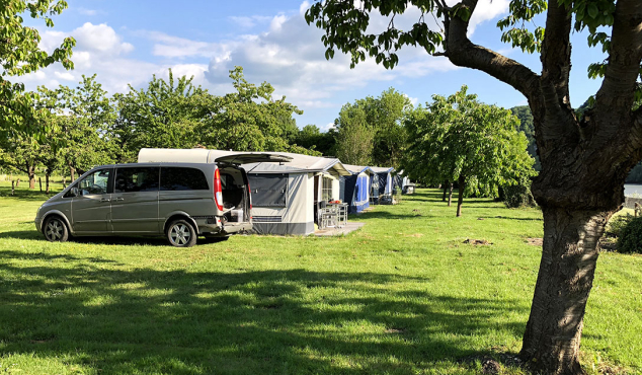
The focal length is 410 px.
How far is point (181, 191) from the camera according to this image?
10023 mm

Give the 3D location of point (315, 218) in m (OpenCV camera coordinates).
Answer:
(-0.21, 1.15, 15.35)

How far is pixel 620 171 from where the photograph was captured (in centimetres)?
313

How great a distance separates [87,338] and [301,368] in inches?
88.1

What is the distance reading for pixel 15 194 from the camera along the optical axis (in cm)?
3474

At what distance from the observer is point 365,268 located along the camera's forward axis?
7821mm

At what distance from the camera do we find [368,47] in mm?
4978

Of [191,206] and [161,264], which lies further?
[191,206]

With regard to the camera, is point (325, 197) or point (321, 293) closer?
point (321, 293)

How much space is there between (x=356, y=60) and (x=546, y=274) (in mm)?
3325

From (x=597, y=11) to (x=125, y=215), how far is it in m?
10.1

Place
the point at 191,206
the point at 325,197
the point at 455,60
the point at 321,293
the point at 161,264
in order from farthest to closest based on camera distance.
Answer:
the point at 325,197, the point at 191,206, the point at 161,264, the point at 321,293, the point at 455,60

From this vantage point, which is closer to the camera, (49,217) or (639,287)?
(639,287)

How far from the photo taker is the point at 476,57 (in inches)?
148

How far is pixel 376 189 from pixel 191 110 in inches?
584

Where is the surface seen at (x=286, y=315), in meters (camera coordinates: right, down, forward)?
(-0.42, 1.53, 4.91)

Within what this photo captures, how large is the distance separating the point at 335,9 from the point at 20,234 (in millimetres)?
11284

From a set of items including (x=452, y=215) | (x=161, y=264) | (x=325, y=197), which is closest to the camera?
(x=161, y=264)

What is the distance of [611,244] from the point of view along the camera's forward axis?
37.8 ft

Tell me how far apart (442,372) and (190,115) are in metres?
28.5

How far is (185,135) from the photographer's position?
27.1 meters

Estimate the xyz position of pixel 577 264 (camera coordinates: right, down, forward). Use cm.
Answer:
(208, 62, 334)

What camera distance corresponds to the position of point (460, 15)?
12.4 feet
